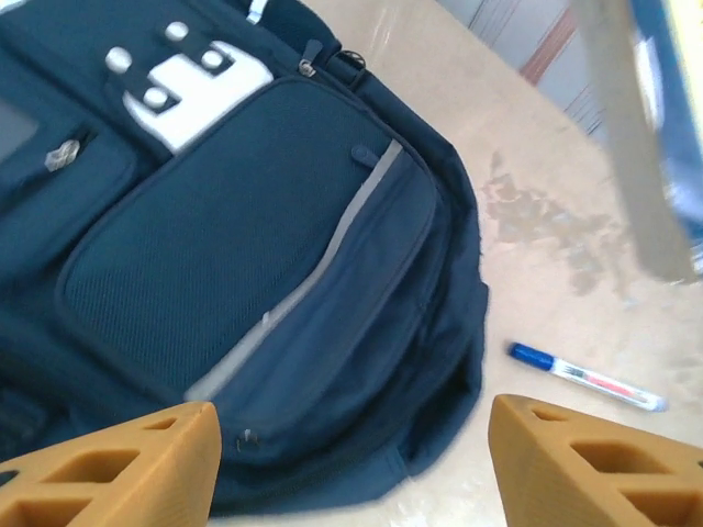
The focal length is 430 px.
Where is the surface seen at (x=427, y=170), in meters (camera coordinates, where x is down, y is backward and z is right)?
(-0.066, -0.307, 0.057)

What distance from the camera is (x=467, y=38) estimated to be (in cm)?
55.0

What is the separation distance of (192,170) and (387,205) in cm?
12.3

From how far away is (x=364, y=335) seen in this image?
0.813 ft

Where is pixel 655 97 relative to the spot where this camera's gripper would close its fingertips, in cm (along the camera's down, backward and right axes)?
(-7.8, -1.8, 7.8)

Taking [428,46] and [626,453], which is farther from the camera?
[428,46]

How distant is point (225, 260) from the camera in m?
0.244

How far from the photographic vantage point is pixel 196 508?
8.2 cm

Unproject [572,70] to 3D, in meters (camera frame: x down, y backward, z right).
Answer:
(-0.248, -0.549, 0.289)

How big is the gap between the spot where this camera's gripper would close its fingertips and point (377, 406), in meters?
0.159

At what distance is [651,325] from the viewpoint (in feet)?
1.321

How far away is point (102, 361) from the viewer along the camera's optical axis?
215 millimetres

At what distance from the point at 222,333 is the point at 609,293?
0.362 metres

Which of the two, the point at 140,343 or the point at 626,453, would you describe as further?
the point at 140,343

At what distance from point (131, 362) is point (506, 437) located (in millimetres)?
190

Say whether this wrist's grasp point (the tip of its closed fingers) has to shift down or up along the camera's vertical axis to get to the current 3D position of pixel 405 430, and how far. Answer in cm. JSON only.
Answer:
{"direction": "down", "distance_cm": 5.7}

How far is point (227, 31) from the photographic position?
1.081 feet

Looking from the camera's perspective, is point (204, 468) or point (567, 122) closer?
point (204, 468)

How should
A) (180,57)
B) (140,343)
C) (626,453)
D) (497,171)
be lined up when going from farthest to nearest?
(497,171) → (180,57) → (140,343) → (626,453)

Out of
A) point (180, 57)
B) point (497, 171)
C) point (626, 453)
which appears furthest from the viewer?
point (497, 171)

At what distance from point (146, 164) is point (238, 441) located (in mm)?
173

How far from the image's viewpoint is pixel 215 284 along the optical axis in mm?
236

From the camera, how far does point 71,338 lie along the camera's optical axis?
0.716 feet

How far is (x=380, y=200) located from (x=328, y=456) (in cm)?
15.7

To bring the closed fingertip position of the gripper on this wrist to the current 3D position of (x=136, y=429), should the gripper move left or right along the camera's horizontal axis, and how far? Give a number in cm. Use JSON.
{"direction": "left", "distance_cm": 4.0}

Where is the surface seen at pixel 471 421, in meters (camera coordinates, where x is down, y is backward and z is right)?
(0.111, -0.303, 0.088)

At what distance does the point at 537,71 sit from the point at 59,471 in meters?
0.663
